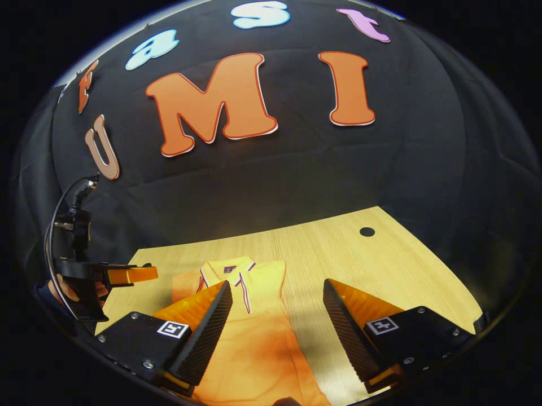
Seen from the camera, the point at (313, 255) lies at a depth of 49.0 cm.
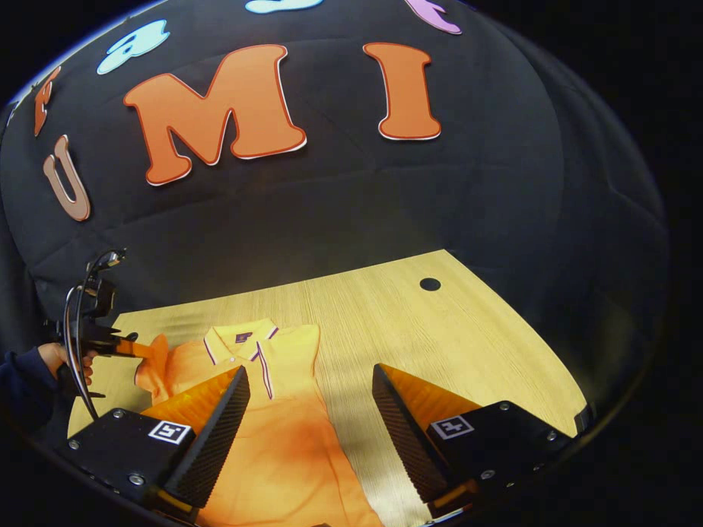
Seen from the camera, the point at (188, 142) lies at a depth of 33.2 cm.
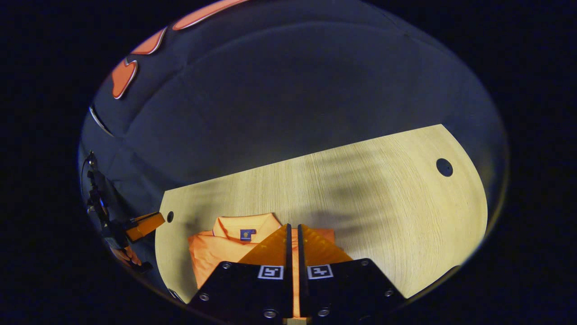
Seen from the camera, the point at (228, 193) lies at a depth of 34.2 cm.
